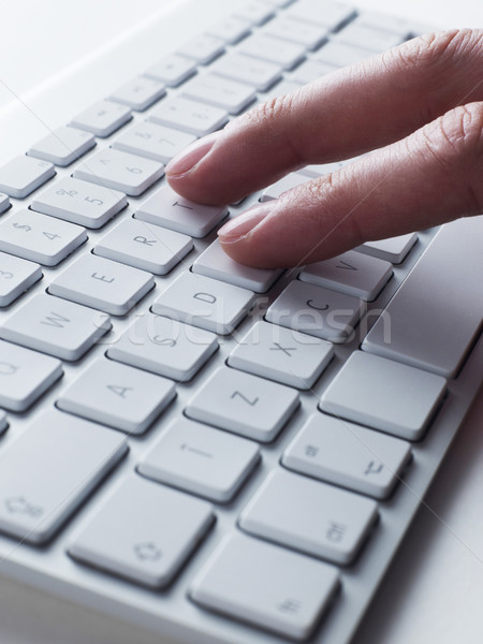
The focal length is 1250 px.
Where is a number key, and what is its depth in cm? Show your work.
Pixel: (79, 202)
Edge pixels: (34, 199), (125, 206)
Apparent size = √((125 − 34)² + (206 − 199)²) = 91 px
Actual size ≈ 1.9 cm
Depth = focal length × actual size / apparent size = 1250 × 1.9 / 91 = 26.1 cm
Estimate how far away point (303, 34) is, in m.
0.358
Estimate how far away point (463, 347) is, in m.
0.240
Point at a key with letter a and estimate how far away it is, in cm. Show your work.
Pixel: (118, 396)
Edge pixels: (62, 394), (172, 399)
Apparent size = √((172 − 62)² + (399 − 394)²) = 110 px
Actual size ≈ 1.9 cm
Depth = focal length × actual size / apparent size = 1250 × 1.9 / 110 = 21.6 cm
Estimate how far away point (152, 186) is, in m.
0.282
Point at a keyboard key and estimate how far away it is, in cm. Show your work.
Pixel: (266, 586)
Edge pixels: (200, 572), (330, 600)
Apparent size = √((330 − 200)² + (600 − 572)²) = 133 px
Actual size ≈ 2.0 cm
Depth = focal length × actual size / apparent size = 1250 × 2.0 / 133 = 18.8 cm
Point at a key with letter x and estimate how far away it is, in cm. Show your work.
Pixel: (281, 354)
Edge pixels: (234, 349), (328, 362)
Apparent size = √((328 − 234)² + (362 − 349)²) = 95 px
Actual size ≈ 1.8 cm
Depth = focal length × actual size / apparent size = 1250 × 1.8 / 95 = 23.7 cm
